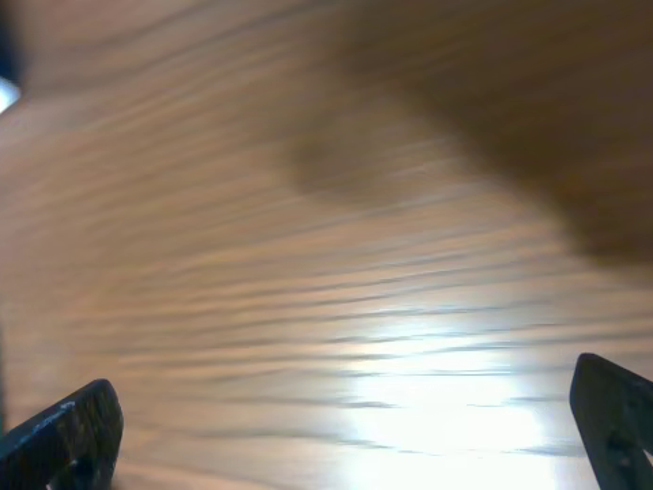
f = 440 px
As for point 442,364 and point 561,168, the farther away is point 442,364.
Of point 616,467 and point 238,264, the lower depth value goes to point 616,467.
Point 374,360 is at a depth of 15.0 cm.
